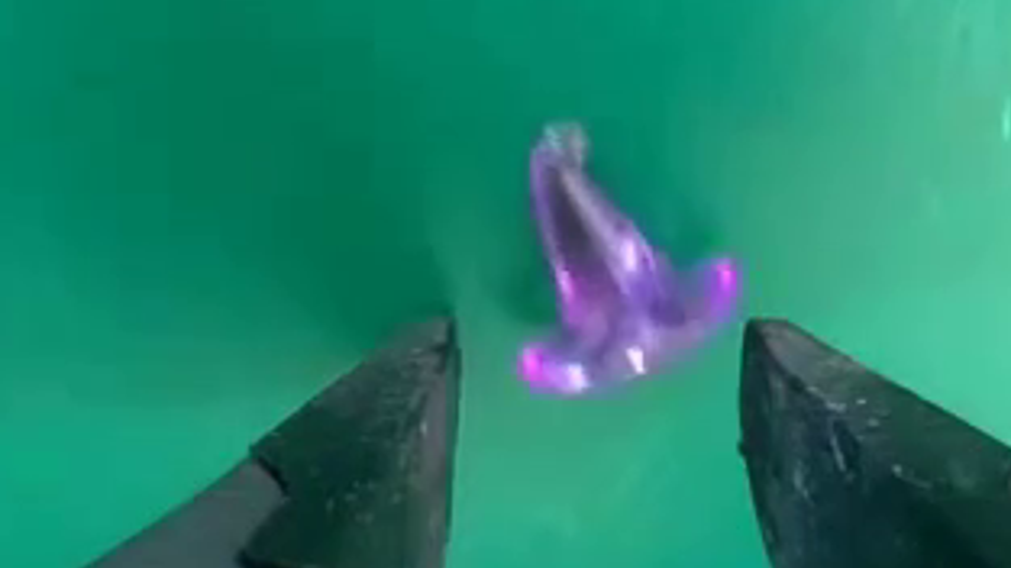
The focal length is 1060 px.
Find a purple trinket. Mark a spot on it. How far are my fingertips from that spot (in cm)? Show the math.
Where the fingertips would meet: at (628, 382), depth ≈ 10.9 cm
Purple trinket: at (612, 272), depth ≈ 10.9 cm
Ahead = object depth - fingertip depth = 10.9 - 10.9 = 0.0 cm
Right of the fingertips ≈ -0.2 cm
Down from the fingertips ≈ -1.1 cm
Total distance = √(ahead² + right² + down²) = √(0.0² + (-0.2)² + (-1.1)²) = 1.1 cm
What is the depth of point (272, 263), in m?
0.103
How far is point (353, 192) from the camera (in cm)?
10.1
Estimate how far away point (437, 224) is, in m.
0.105
